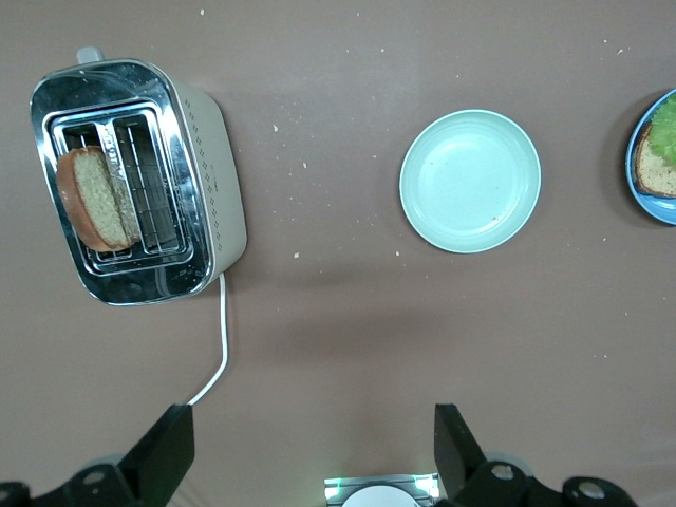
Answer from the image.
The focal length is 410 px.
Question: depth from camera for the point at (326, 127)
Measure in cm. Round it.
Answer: about 58 centimeters

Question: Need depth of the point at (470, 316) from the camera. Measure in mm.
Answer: about 636 millimeters

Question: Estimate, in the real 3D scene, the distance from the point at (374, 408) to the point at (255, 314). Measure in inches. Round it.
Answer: about 10 inches

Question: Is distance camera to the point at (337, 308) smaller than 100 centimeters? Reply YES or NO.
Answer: YES

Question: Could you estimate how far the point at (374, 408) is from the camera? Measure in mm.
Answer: about 671 millimeters

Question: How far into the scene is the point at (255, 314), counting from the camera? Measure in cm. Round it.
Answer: about 64 centimeters

